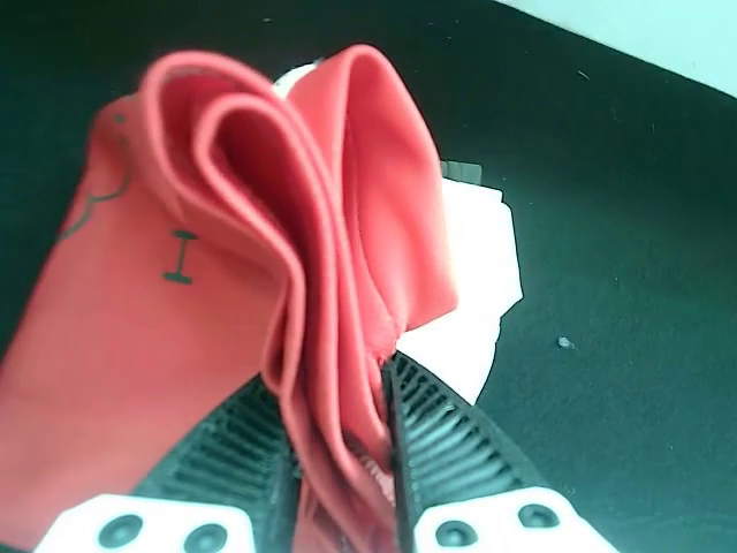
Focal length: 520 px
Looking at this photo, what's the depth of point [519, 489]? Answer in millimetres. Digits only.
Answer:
83
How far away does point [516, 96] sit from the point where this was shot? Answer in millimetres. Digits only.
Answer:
333
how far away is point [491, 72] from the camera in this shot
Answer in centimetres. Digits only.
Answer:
32.9
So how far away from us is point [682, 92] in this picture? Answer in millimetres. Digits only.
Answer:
386
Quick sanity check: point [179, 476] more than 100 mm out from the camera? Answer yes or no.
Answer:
No.
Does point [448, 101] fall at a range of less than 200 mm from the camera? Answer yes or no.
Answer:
No.
